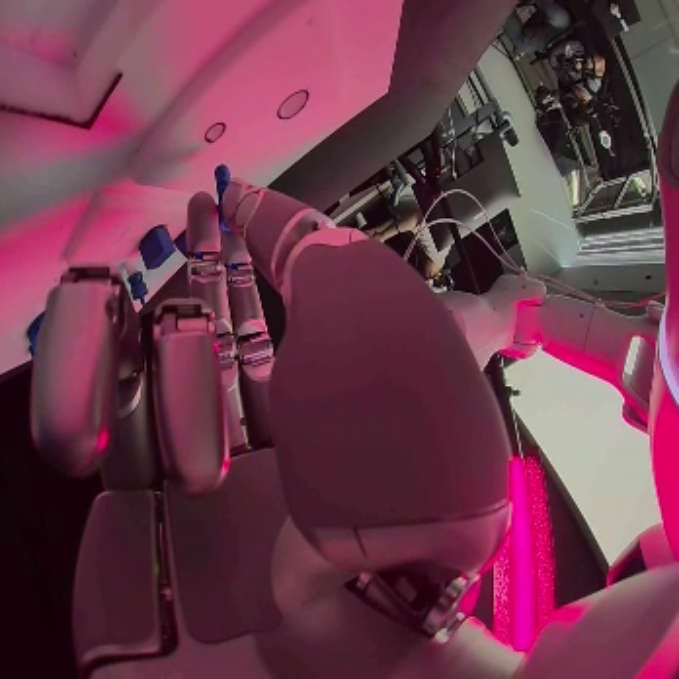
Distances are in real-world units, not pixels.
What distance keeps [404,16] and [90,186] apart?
0.188 m

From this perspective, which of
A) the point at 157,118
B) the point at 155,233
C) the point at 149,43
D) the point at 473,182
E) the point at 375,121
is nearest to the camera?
the point at 149,43

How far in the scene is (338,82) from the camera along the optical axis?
0.135 metres

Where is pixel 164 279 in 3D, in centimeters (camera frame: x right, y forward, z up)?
(-20.5, 26.0, 5.2)

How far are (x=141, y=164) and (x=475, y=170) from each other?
1576 mm

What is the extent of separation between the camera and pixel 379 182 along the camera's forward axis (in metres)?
1.544

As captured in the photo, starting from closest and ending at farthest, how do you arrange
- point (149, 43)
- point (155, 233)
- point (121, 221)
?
1. point (149, 43)
2. point (121, 221)
3. point (155, 233)

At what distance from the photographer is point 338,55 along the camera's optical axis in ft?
0.358

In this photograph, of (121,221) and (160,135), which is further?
(121,221)

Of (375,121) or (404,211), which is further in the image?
(404,211)

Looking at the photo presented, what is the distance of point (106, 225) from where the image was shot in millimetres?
95

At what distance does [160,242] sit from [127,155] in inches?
2.67

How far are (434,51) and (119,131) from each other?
0.822 ft

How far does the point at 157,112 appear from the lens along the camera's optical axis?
2.72 inches

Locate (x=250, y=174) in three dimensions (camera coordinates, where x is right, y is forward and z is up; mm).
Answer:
(-66, 174, 100)

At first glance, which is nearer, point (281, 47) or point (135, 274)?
point (281, 47)

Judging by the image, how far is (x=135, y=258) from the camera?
0.495ft

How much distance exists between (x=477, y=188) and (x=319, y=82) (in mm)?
1480

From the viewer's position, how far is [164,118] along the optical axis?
7.4cm

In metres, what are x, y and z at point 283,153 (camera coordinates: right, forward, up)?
(-0.041, 0.178, 0.115)

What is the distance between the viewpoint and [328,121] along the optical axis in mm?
179

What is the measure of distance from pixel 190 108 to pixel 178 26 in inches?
1.30

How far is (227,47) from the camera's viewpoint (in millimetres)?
65
